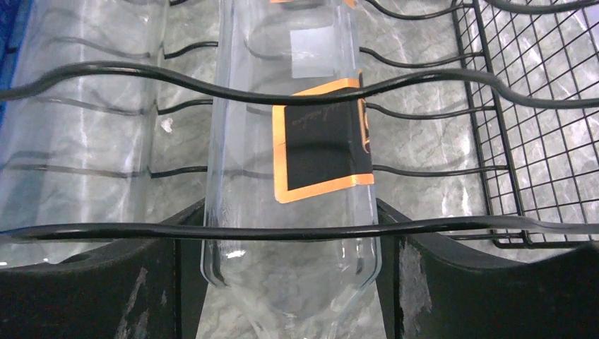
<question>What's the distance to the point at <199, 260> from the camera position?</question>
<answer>I'd estimate 0.118 m.</answer>
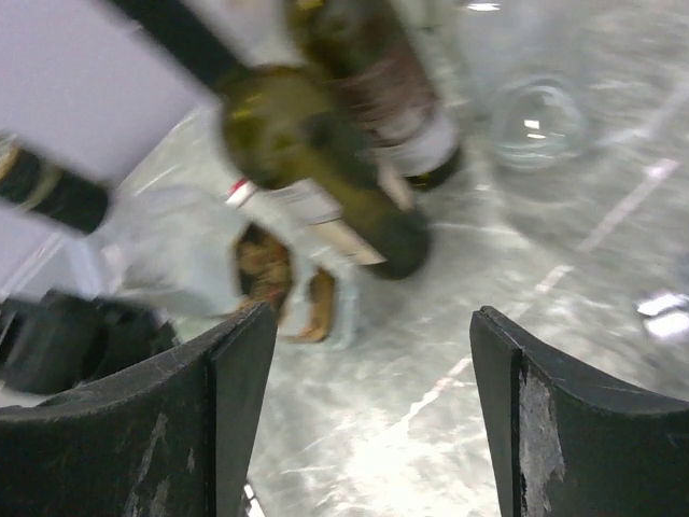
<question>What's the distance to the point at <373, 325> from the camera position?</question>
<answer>I'd estimate 0.406 m.</answer>
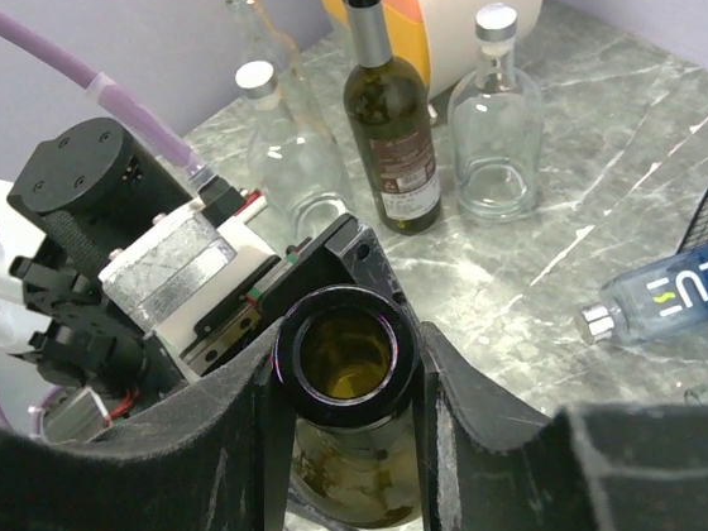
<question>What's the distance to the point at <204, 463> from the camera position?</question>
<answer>I'd estimate 0.075 m.</answer>
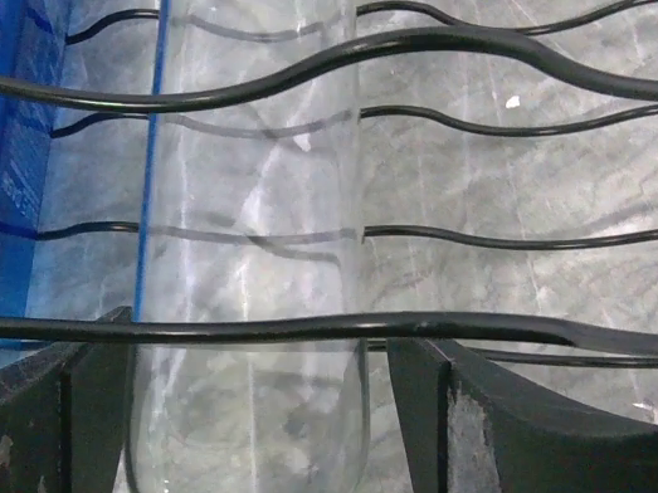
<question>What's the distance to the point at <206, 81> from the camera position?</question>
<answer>I'd estimate 0.170 m.</answer>
